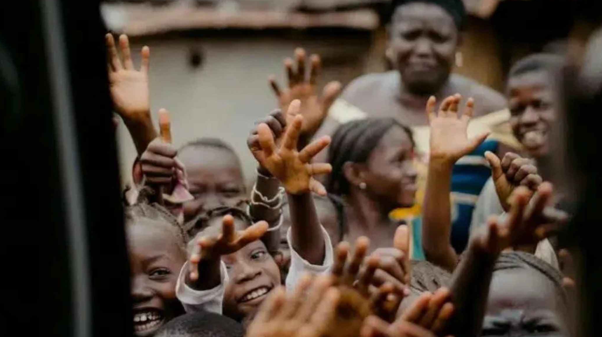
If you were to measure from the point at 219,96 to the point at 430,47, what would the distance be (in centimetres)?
291

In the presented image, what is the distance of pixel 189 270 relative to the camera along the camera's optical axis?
217cm

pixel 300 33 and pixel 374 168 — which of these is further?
pixel 300 33

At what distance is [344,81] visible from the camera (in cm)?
529

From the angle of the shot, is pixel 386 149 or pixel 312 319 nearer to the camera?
pixel 312 319

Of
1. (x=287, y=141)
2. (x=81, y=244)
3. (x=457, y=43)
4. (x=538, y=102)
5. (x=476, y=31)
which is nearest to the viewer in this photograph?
(x=81, y=244)

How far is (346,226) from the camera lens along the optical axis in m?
2.50

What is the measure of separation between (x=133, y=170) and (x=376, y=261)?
59cm

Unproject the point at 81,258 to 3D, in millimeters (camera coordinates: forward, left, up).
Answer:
(1511, 303, -124)

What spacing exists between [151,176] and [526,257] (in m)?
0.79

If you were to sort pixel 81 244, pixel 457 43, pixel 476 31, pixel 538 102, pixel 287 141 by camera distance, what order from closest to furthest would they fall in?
1. pixel 81 244
2. pixel 287 141
3. pixel 538 102
4. pixel 457 43
5. pixel 476 31

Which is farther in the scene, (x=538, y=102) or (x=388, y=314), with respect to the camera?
(x=538, y=102)

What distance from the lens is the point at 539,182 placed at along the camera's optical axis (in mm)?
1837

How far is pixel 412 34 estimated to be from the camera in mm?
3380

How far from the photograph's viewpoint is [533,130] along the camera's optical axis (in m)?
2.39

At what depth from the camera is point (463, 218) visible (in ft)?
7.23

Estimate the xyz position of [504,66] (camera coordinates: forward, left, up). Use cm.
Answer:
(475, -88, 44)

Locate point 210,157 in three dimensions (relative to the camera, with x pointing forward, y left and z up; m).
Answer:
(2.83, 0.23, 0.03)

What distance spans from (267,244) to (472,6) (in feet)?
12.5

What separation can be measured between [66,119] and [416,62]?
189 centimetres

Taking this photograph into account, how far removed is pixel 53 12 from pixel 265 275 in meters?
0.87

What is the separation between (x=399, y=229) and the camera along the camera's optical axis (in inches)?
80.1

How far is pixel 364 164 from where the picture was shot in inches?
108
